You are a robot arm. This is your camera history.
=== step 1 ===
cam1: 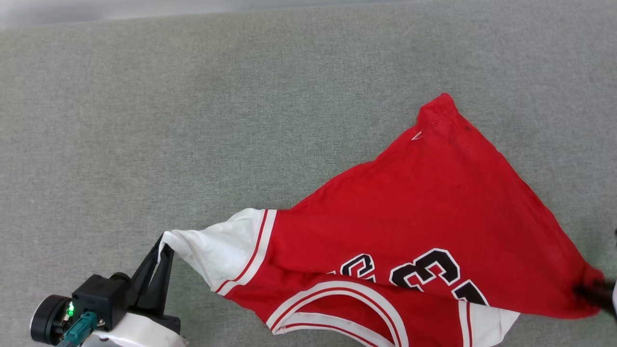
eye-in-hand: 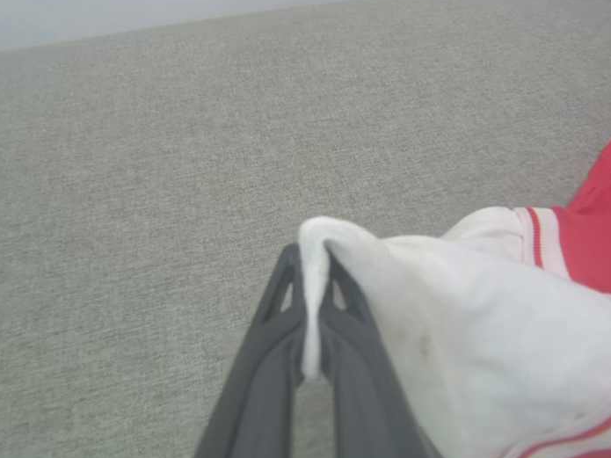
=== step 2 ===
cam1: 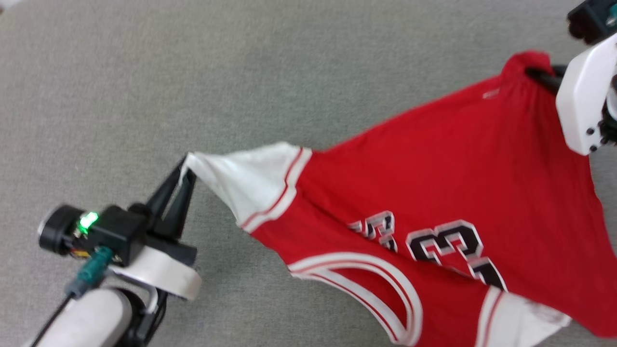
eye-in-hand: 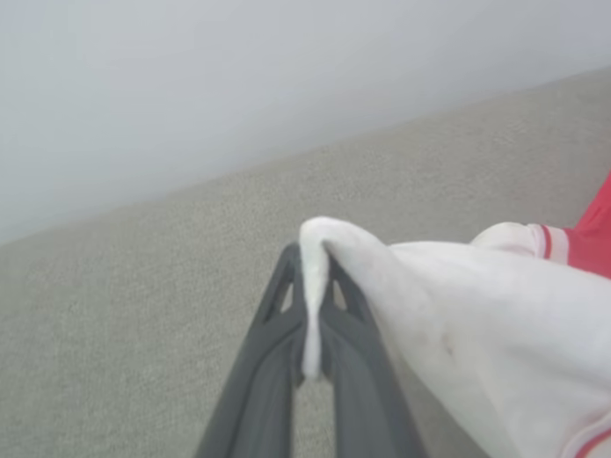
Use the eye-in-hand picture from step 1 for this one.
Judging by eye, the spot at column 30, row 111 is 28 cm from the camera.
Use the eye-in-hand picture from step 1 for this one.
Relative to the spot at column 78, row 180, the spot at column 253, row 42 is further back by 9 cm.
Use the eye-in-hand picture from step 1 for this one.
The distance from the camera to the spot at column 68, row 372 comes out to 17 cm.
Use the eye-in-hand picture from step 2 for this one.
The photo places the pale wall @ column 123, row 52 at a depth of 48 cm.
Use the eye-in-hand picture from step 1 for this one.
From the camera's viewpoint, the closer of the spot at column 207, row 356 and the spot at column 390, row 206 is the spot at column 207, row 356.
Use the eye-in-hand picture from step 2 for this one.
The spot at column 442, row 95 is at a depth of 60 cm.
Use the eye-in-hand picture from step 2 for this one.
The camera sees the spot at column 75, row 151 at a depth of 54 cm.
